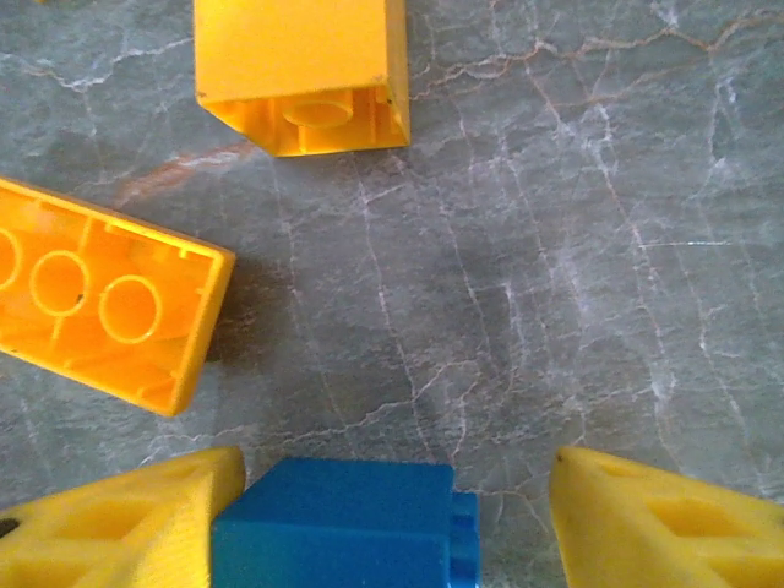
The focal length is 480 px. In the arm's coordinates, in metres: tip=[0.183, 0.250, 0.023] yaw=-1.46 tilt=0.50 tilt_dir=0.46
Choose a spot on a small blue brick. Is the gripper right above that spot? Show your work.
Small blue brick: pixel (322, 523)
Spot straight below the gripper: (398, 470)
Gap right in the picture ≈ -0.009 m
Gap up in the picture ≈ -0.003 m
Picture right, in the arm's axes = (cos(yaw), sin(yaw)) = (cos(-1.46), sin(-1.46)) = (0.111, -0.994)
Picture up, in the arm's axes = (-sin(yaw), cos(yaw)) = (0.994, 0.111)
Move = gap right * picture right + gap up * picture up = -0.009 * (0.111, -0.994) + (-0.003) * (0.994, 0.111) = (-0.004, 0.009) m
Target = tip + move = (0.183, 0.250) + (-0.004, 0.009) = (0.179, 0.259) m
Length of the move = sqrt((-0.004)^2 + 0.009^2) = 0.010 m
Lined up (within 0.02 m)? 0.010 < 0.02, so yes
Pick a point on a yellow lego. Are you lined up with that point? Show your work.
Yellow lego: pixel (110, 297)
Spot straight below the gripper: (398, 470)
Gap right in the picture ≈ -0.054 m
Gap up in the picture ≈ 0.033 m
Picture right, in the arm's axes = (cos(yaw), sin(yaw)) = (cos(-1.46), sin(-1.46)) = (0.111, -0.994)
Picture up, in the arm's axes = (-sin(yaw), cos(yaw)) = (0.994, 0.111)
Move = gap right * picture right + gap up * picture up = -0.054 * (0.111, -0.994) + 0.033 * (0.994, 0.111) = (0.027, 0.057) m
Target = tip + move = (0.183, 0.250) + (0.027, 0.057) = (0.210, 0.307) m
Length of the move = sqrt(0.027^2 + 0.057^2) = 0.063 m
Lined up (within 0.02 m)? 0.063 >= 0.02, so no
